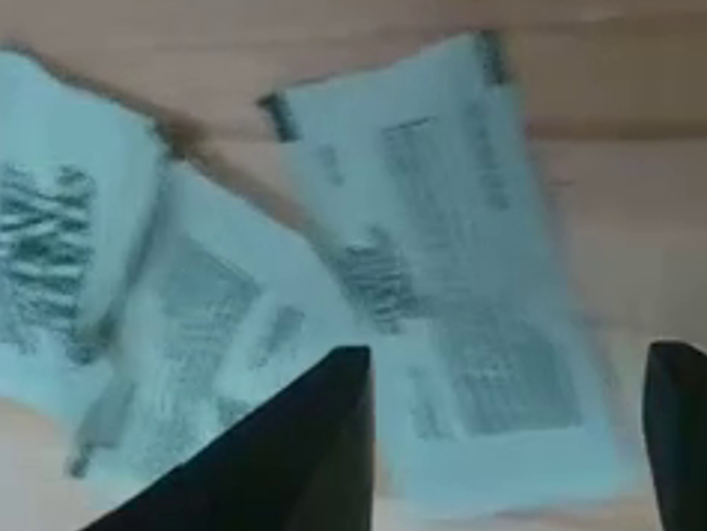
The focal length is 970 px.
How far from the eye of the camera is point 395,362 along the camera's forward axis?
5.08 inches

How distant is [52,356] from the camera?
0.511 ft

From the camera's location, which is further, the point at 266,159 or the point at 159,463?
the point at 159,463

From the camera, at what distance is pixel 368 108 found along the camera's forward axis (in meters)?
0.118

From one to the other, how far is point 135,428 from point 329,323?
0.133ft

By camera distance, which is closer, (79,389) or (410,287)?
(410,287)

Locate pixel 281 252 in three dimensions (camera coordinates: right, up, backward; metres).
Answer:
(-0.009, 0.002, -0.131)

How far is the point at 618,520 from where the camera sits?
0.123 meters

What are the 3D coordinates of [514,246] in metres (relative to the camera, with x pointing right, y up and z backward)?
(0.020, 0.002, -0.116)

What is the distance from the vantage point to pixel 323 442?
0.080 meters

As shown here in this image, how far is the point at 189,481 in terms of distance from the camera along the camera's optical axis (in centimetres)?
7.4

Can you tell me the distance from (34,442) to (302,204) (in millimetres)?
74

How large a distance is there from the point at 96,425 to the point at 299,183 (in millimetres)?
57

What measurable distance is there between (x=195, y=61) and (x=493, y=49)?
0.135ft

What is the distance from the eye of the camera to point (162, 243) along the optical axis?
0.137 meters

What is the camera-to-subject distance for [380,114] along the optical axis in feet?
0.386

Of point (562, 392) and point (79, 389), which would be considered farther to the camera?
point (79, 389)

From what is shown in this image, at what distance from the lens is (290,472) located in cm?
7.5

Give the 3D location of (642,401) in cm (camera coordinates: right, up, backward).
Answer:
(3.2, -1.5, -10.6)

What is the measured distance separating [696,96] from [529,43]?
1.9 cm

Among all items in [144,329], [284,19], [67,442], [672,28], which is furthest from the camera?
[67,442]

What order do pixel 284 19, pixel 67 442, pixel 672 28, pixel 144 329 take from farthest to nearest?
pixel 67 442
pixel 144 329
pixel 284 19
pixel 672 28
